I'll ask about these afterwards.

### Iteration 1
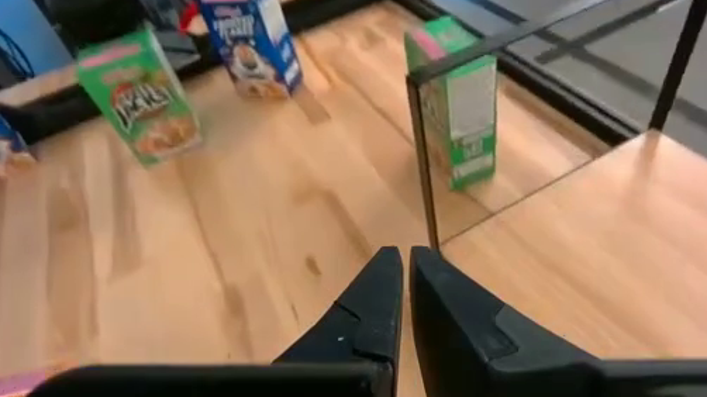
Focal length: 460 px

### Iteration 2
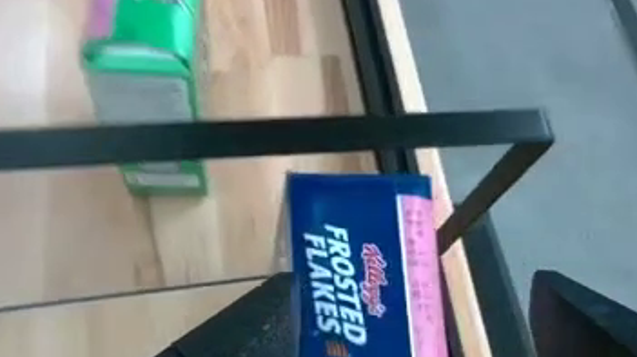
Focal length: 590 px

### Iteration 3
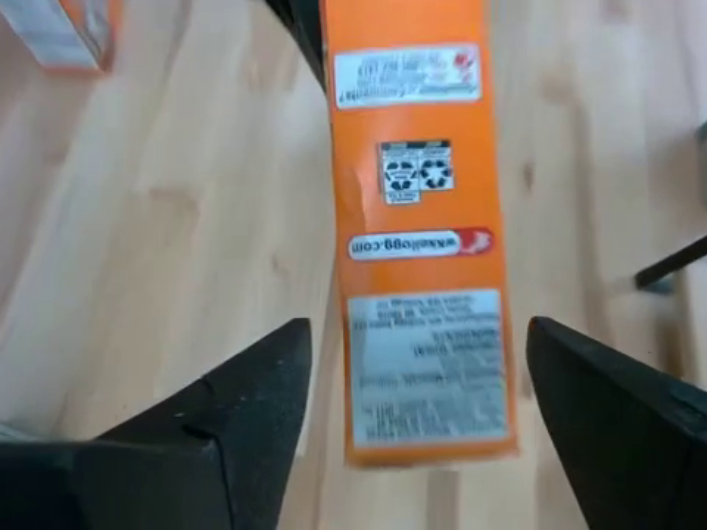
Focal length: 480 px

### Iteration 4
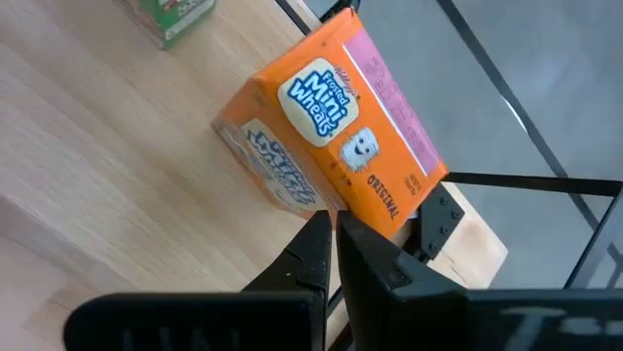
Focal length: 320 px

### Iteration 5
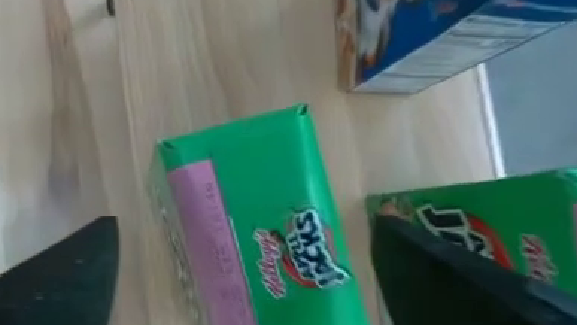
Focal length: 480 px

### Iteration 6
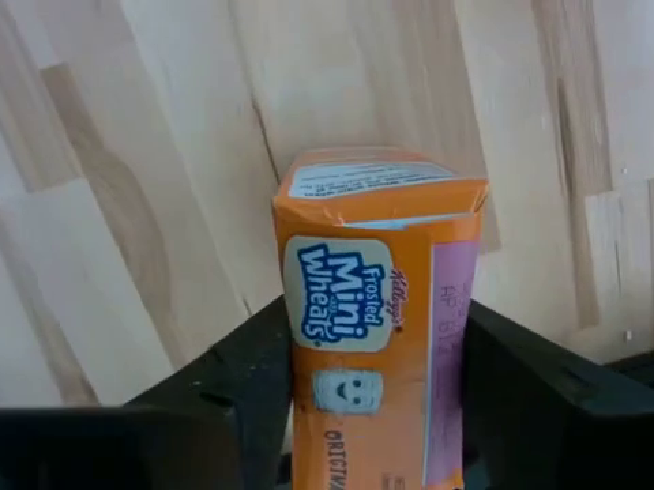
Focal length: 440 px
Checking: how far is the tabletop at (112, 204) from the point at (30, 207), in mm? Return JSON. {"answer_mm": 40}
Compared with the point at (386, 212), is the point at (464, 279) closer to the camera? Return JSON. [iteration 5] {"answer": true}
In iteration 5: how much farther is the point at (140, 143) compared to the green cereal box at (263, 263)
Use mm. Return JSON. {"answer_mm": 113}
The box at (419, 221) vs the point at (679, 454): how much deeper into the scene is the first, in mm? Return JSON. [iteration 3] {"answer_mm": 57}
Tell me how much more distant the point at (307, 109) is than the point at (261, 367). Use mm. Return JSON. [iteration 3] {"answer_mm": 258}
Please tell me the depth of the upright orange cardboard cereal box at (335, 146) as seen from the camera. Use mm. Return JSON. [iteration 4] {"answer_mm": 101}
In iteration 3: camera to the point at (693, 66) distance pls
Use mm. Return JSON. {"answer_mm": 378}
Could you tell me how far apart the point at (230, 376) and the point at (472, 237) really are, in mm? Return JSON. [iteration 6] {"answer_mm": 50}
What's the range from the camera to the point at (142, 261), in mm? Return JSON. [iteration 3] {"answer_mm": 295}
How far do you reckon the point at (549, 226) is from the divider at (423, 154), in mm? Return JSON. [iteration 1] {"answer_mm": 120}
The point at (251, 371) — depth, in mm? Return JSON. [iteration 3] {"answer_mm": 79}
